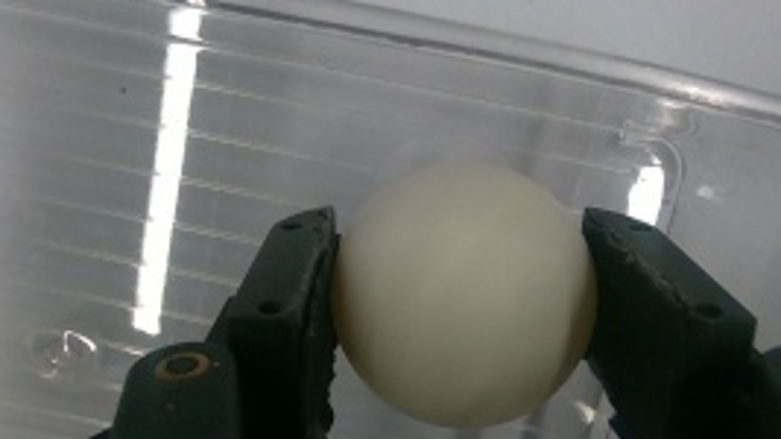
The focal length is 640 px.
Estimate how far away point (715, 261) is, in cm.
13.8
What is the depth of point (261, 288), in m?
0.077
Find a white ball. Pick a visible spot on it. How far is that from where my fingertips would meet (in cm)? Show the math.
Where the fingertips would meet: pixel (461, 256), depth ≈ 11.2 cm
White ball: pixel (466, 285), depth ≈ 7.7 cm
Ahead = object depth − fingertip depth = 7.7 − 11.2 = -3.5 cm
Right of the fingertips ≈ -0.3 cm
Down from the fingertips ≈ 0.1 cm
Distance = √(ahead² + right² + down²) = √((-3.5)² + (-0.3)² + 0.1²) = 3.5 cm
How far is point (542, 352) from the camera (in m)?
0.081
